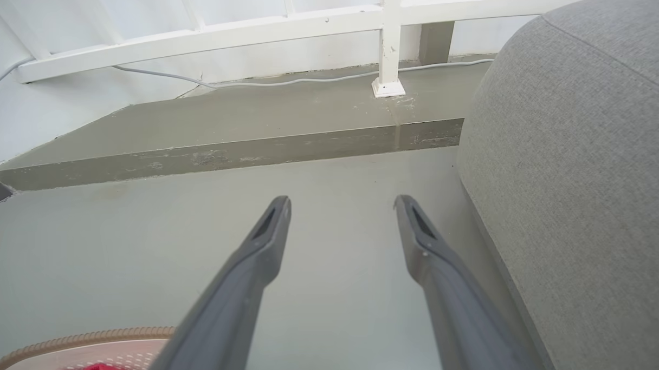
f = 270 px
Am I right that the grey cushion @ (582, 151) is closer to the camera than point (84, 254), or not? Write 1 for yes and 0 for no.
1
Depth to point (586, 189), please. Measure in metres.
0.181
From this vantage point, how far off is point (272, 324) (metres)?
0.375
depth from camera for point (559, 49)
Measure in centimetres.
21.6
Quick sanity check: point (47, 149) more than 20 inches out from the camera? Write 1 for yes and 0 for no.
1
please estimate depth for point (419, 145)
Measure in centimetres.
58.0
